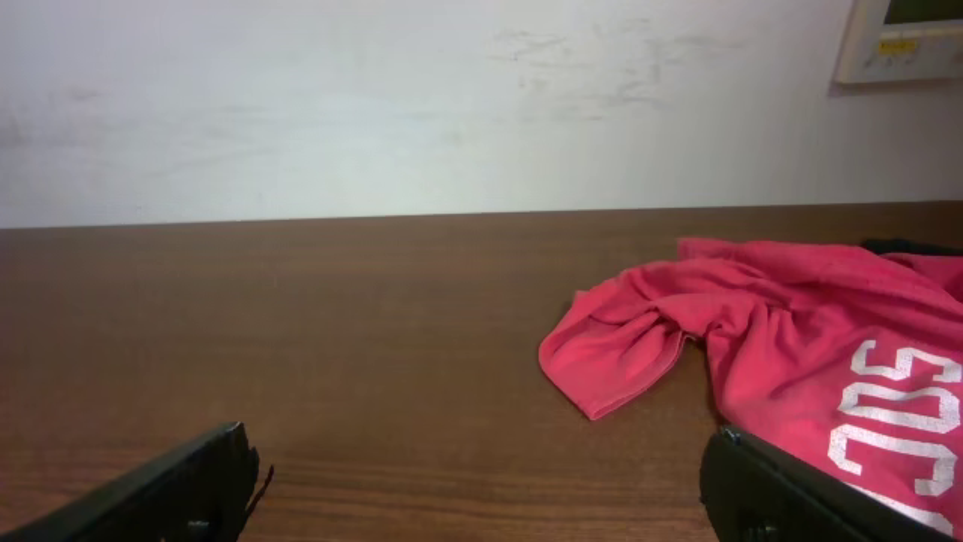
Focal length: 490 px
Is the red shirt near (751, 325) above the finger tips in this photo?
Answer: yep
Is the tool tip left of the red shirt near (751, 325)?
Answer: yep
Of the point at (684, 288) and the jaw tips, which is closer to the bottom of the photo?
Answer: the jaw tips
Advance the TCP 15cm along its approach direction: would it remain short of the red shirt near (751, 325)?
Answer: yep
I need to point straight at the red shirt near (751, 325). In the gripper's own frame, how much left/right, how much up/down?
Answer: 19.7cm right, 11.1cm down
